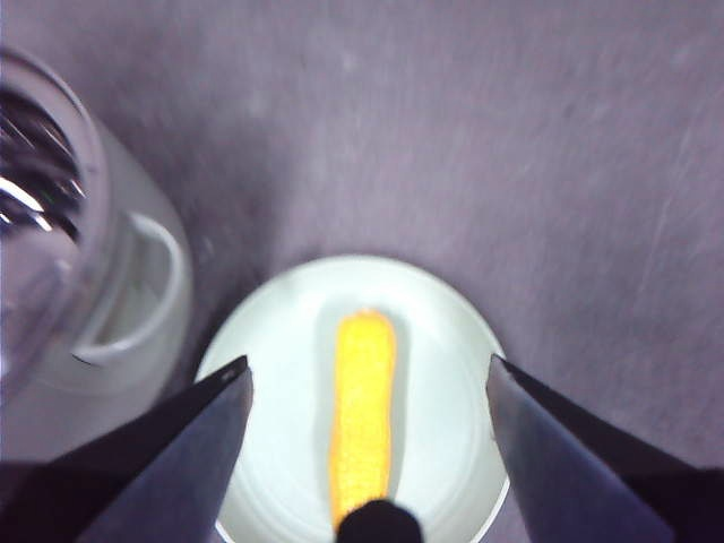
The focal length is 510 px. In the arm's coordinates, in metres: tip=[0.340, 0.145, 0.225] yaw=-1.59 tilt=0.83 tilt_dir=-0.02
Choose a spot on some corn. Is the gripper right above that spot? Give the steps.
Corn: pixel (360, 453)
Spot straight below the gripper: (367, 451)
Gap right in the image ≈ -0.004 m
Gap up in the image ≈ -0.001 m
Image right, in the arm's axes = (cos(yaw), sin(yaw)) = (cos(-1.59), sin(-1.59)) = (-0.019, -1.000)
Image up, in the arm's axes = (-sin(yaw), cos(yaw)) = (1.000, -0.019)
Move = gap right × image right + gap up × image up = -0.004 × (-0.019, -1.000) + (-0.001) × (1.000, -0.019) = (-0.001, 0.004) m
Goal = tip + move = (0.340, 0.145) + (-0.001, 0.004) = (0.339, 0.149) m
Length of the move = √((-0.001)² + 0.004²) = 0.004 m
Lined up (within 0.02 m)? 0.004 < 0.02, so yes
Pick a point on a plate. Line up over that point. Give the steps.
Plate: pixel (448, 480)
Spot straight below the gripper: (367, 451)
Gap right in the image ≈ 0.050 m
Gap up in the image ≈ -0.012 m
Image right, in the arm's axes = (cos(yaw), sin(yaw)) = (cos(-1.59), sin(-1.59)) = (-0.019, -1.000)
Image up, in the arm's axes = (-sin(yaw), cos(yaw)) = (1.000, -0.019)
Move = gap right × image right + gap up × image up = 0.050 × (-0.019, -1.000) + (-0.012) × (1.000, -0.019) = (-0.013, -0.050) m
Goal = tip + move = (0.340, 0.145) + (-0.013, -0.050) = (0.327, 0.095) m
Length of the move = √((-0.013)² + (-0.050)²) = 0.052 m
Already lined up (within 0.02 m)? 0.052 ≥ 0.02, so no
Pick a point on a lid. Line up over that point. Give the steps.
Lid: pixel (53, 195)
Spot straight below the gripper: (367, 451)
Gap right in the image ≈ -0.214 m
Gap up in the image ≈ 0.163 m
Image right, in the arm's axes = (cos(yaw), sin(yaw)) = (cos(-1.59), sin(-1.59)) = (-0.019, -1.000)
Image up, in the arm's axes = (-sin(yaw), cos(yaw)) = (1.000, -0.019)
Move = gap right × image right + gap up × image up = -0.214 × (-0.019, -1.000) + 0.163 × (1.000, -0.019) = (0.167, 0.211) m
Goal = tip + move = (0.340, 0.145) + (0.167, 0.211) = (0.507, 0.356) m
Length of the move = √(0.167² + 0.211²) = 0.269 m
Already lined up (within 0.02 m)? 0.269 ≥ 0.02, so no
